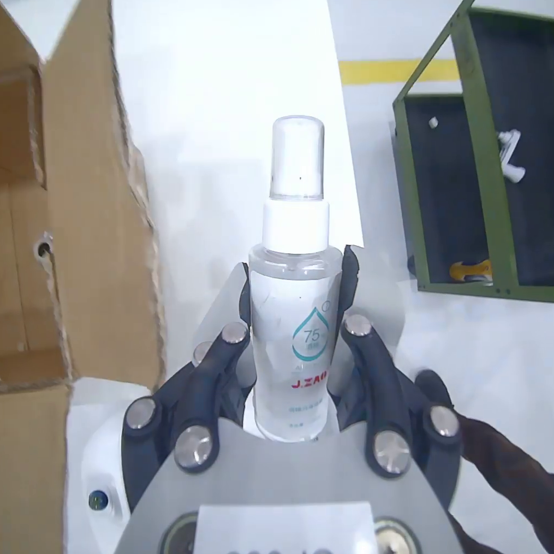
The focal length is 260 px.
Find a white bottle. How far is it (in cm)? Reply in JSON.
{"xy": [295, 268], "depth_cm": 9.7}
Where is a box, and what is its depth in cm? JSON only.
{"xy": [25, 334], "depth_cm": 31.6}
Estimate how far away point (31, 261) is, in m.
0.32
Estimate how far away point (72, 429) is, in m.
0.32
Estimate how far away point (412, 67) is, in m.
1.03
